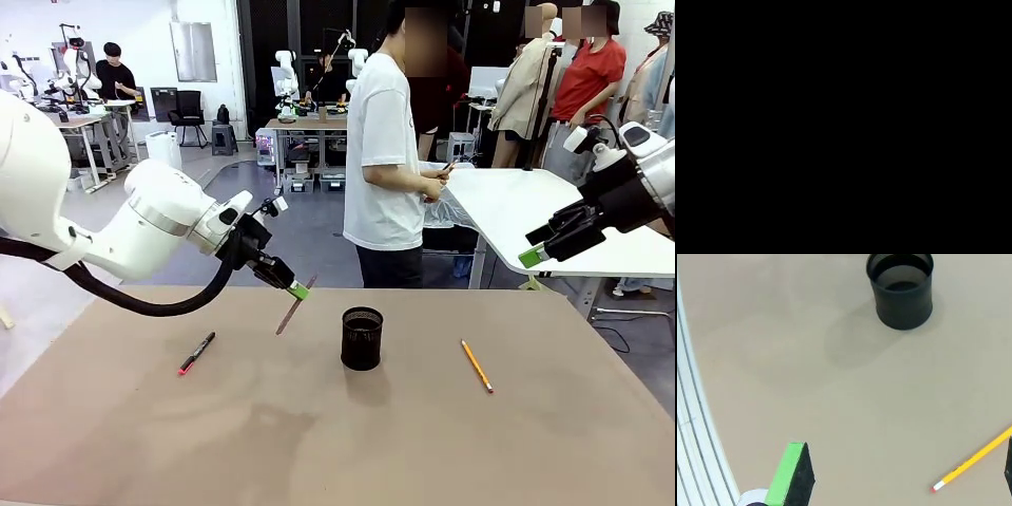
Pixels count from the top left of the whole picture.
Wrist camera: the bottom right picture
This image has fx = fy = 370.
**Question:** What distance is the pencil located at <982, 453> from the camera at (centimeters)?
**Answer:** ~42.4 cm

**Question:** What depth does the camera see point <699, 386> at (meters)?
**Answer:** ~0.704 m

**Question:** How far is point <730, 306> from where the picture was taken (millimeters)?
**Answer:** ~586 mm

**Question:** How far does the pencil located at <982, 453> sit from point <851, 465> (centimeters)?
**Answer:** ~16.2 cm

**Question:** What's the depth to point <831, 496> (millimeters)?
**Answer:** ~453 mm

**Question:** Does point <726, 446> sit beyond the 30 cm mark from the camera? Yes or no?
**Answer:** yes

